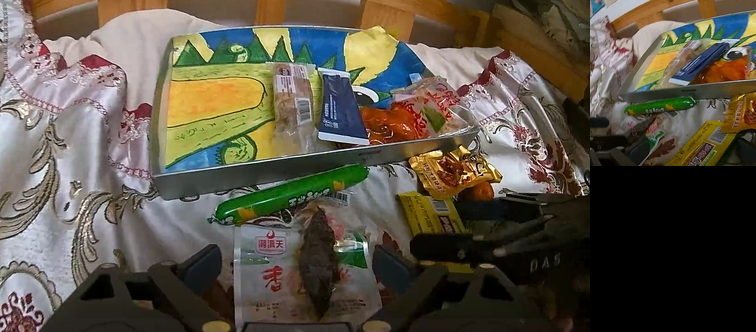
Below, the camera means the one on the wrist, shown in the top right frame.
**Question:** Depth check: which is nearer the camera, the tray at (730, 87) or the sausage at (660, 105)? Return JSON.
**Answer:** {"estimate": "tray"}

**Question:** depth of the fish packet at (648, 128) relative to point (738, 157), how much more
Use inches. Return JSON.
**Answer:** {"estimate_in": 3.5}

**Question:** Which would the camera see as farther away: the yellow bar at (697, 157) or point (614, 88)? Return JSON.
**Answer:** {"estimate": "point (614, 88)"}

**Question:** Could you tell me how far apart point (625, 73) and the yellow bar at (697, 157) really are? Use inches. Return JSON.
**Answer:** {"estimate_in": 12.4}

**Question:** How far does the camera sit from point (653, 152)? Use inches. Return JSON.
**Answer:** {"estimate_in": 6.9}

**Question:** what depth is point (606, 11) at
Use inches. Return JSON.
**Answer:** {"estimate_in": 25.1}

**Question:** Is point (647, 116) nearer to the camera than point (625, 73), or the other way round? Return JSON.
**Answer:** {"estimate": "point (647, 116)"}

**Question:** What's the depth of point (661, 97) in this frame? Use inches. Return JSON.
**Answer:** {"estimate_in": 9.4}

